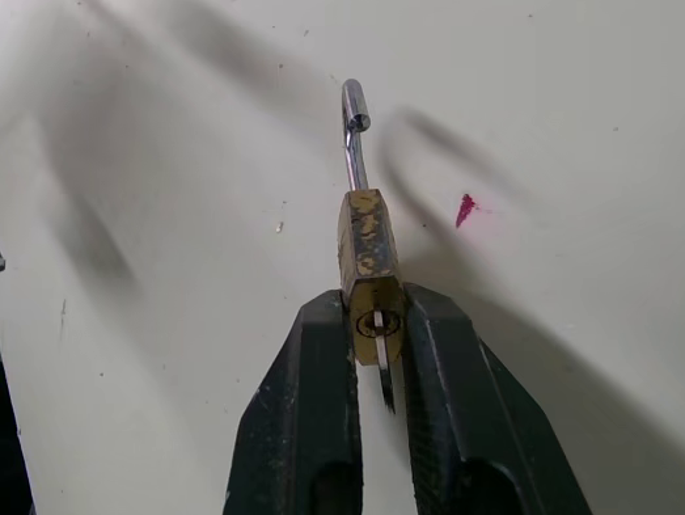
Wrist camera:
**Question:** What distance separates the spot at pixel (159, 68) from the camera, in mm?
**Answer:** Its depth is about 188 mm.

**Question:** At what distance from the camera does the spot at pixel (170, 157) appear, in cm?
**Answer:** Looks like 16.8 cm.

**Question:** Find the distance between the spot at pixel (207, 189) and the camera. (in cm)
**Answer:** Its depth is about 15.3 cm.

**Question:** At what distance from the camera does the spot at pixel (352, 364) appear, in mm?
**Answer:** 74 mm from the camera.

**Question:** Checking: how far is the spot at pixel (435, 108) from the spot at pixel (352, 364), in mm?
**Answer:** approx 67 mm

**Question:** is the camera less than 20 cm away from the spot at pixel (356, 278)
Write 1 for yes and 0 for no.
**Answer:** 1

